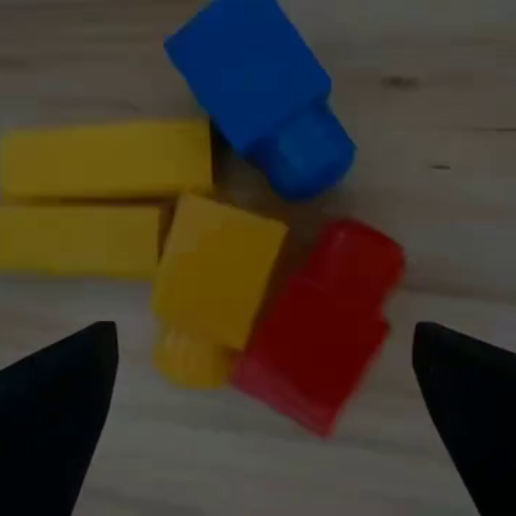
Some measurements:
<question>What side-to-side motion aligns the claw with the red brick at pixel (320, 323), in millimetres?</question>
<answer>right 16 millimetres</answer>
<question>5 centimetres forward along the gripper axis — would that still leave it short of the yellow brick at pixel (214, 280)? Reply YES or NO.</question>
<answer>NO</answer>
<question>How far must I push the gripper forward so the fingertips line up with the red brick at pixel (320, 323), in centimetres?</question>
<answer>1.8 centimetres</answer>
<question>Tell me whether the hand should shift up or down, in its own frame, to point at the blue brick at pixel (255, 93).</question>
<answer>up</answer>
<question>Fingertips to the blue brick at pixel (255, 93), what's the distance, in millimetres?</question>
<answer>66 millimetres</answer>
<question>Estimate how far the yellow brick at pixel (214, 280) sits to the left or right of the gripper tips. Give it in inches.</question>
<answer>left 0.5 inches</answer>
